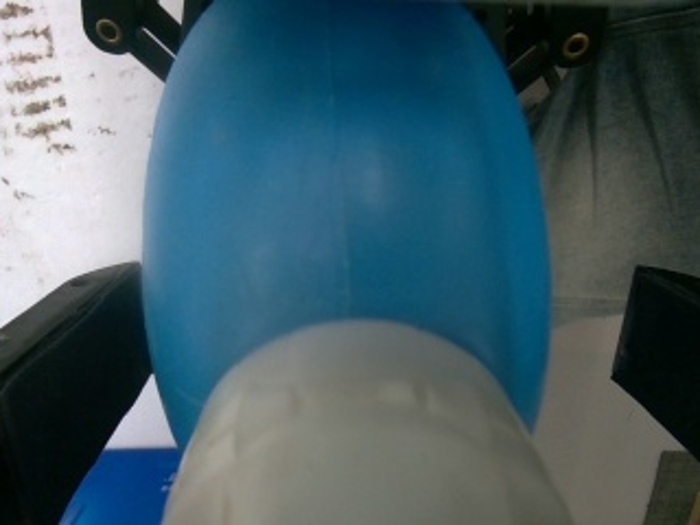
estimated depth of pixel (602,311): 0.41 metres
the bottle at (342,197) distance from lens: 0.07 metres
